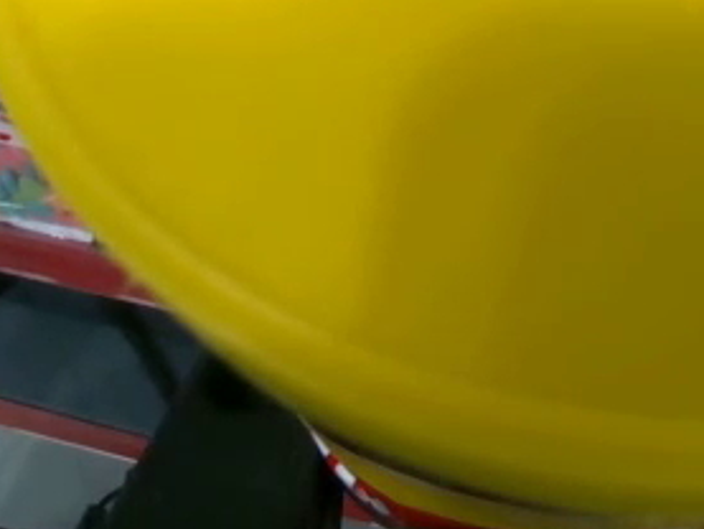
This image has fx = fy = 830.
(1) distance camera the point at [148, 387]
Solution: 108.5 centimeters
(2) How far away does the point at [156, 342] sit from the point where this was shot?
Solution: 110.3 centimeters
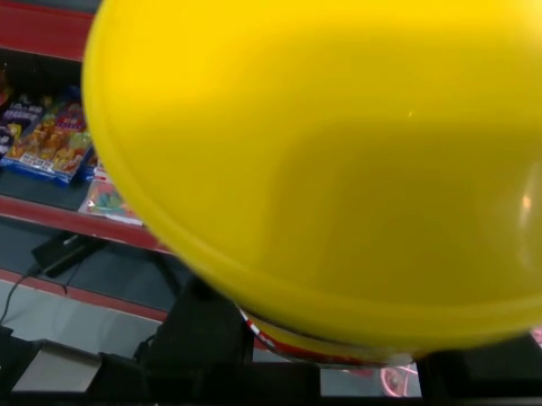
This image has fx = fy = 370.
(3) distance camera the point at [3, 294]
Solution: 115.3 centimeters
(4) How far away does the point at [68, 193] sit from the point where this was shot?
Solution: 73.3 centimeters
